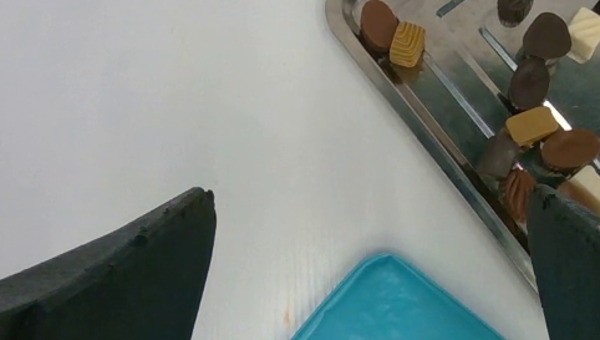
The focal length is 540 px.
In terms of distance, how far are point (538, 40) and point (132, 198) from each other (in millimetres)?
295

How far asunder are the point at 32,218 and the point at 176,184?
0.338 feet

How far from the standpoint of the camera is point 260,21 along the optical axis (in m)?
0.397

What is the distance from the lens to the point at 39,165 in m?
0.410

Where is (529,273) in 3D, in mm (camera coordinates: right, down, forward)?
(141, 64, 320)

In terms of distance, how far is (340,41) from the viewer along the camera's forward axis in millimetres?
380

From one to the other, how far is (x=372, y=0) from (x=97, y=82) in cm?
21.0

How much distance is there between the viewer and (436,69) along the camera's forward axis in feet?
1.188

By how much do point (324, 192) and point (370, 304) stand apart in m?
0.078

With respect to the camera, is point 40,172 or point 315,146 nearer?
point 315,146

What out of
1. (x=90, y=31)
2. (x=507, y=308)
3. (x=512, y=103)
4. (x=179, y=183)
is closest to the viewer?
(x=507, y=308)

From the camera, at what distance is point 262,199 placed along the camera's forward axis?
37.0 cm

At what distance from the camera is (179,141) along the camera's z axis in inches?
15.41

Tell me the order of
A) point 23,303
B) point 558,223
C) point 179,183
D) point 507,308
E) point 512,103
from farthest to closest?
point 179,183
point 512,103
point 507,308
point 558,223
point 23,303

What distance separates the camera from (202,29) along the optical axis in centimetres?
40.6

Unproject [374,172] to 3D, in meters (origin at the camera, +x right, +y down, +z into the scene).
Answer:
(0.050, 0.002, 0.358)

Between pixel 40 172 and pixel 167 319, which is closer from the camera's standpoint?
pixel 167 319

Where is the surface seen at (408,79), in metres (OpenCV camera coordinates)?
(0.076, -0.063, 0.364)

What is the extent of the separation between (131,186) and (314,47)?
15.9cm

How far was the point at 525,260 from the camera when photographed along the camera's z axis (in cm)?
32.1

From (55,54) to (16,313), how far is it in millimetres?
395

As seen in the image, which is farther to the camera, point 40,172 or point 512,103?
point 40,172

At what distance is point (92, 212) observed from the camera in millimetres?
394
